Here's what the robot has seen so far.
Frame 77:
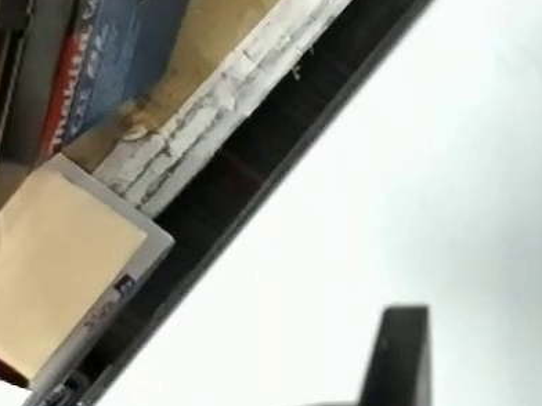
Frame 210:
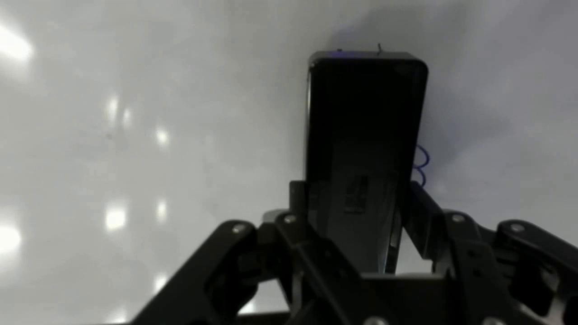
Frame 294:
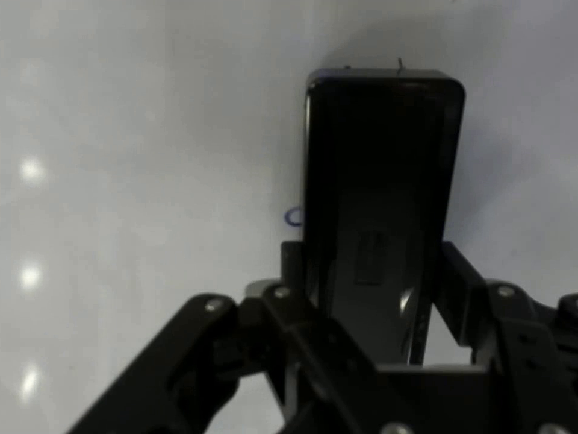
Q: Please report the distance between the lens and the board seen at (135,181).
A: approx. 15.9 centimeters
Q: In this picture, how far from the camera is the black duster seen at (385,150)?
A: approx. 13.7 centimeters
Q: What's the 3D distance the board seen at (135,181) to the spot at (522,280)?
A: approx. 18.4 centimeters
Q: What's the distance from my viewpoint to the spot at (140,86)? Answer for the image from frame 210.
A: approx. 16.1 centimeters
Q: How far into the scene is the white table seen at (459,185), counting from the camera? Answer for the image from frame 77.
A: approx. 18.4 centimeters
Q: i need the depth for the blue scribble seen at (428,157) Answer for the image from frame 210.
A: approx. 18.6 centimeters
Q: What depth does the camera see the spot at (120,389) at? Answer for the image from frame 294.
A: approx. 8.7 centimeters
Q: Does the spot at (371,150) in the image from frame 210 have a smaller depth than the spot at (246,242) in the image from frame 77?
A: yes
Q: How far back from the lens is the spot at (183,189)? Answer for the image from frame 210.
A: approx. 18.3 centimeters
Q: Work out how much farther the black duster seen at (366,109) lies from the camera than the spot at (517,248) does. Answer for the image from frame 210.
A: approx. 2.2 centimeters
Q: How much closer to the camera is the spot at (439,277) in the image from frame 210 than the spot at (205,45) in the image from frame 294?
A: 5.0 centimeters
